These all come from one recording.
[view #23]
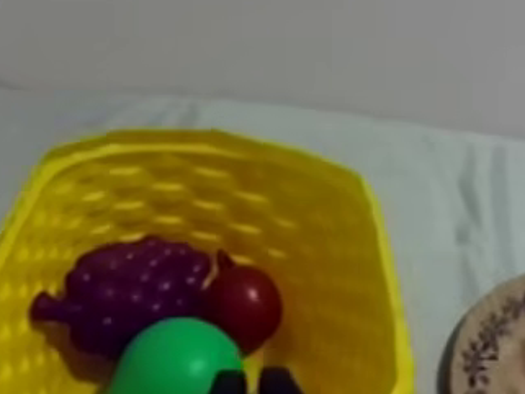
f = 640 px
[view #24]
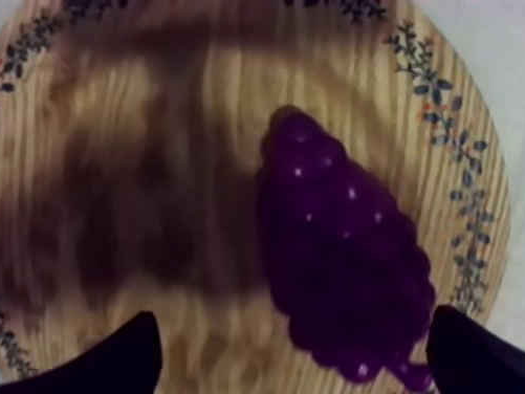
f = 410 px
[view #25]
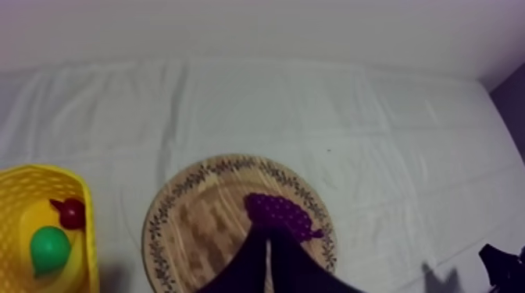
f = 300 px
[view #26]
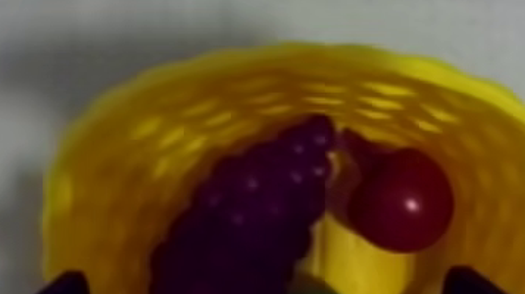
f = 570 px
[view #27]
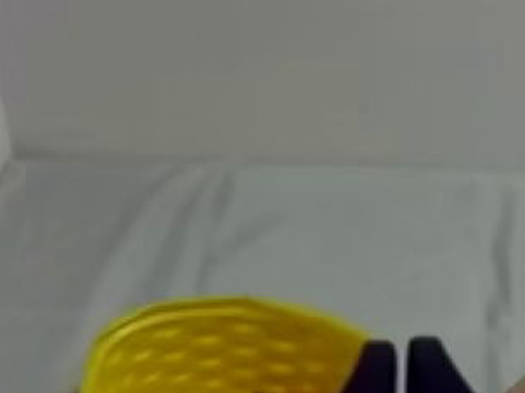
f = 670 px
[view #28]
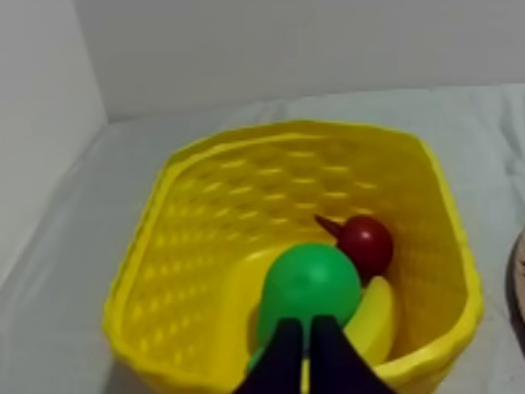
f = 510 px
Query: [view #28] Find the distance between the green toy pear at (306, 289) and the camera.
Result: Seen from the camera, the green toy pear at (306, 289) lies at a depth of 32.1 centimeters.
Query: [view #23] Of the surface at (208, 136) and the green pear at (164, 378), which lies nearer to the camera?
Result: In the depth comparison of the surface at (208, 136) and the green pear at (164, 378), the closer one is the green pear at (164, 378).
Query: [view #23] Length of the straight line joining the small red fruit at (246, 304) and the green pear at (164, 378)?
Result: From the small red fruit at (246, 304) to the green pear at (164, 378) it is 8.4 centimeters.
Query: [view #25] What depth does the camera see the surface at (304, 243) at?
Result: From where the picture was taken, the surface at (304, 243) is about 51.3 centimeters away.
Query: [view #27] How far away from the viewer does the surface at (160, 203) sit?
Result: The distance from the camera to the surface at (160, 203) is 70.6 centimeters.
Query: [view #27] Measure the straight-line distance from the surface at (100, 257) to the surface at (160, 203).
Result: A straight line from the surface at (100, 257) to the surface at (160, 203) would be 9.4 centimeters long.
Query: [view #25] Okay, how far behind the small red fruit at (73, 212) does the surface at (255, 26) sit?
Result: The camera's distance to the surface at (255, 26) is greater than its distance to the small red fruit at (73, 212) by 22.5 centimeters.
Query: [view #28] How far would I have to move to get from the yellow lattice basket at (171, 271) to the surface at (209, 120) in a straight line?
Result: The actual distance between the yellow lattice basket at (171, 271) and the surface at (209, 120) is close to 38.8 centimeters.
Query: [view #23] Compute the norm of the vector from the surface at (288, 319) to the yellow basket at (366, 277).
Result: The yellow basket at (366, 277) lies at a distance from the surface at (288, 319) of about 8.7 centimeters.
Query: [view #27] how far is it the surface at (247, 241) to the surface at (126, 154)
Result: The estimated distance from the surface at (126, 154) to the surface at (247, 241) is 19.5 centimeters.
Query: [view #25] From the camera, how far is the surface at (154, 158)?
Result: Looking through the camera, the surface at (154, 158) is about 52.4 centimeters away.
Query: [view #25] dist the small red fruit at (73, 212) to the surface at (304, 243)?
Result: The straight-line distance between the small red fruit at (73, 212) and the surface at (304, 243) is 39.2 centimeters.
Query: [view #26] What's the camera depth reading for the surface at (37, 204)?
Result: The range from the camera to the surface at (37, 204) is 32.9 centimeters.
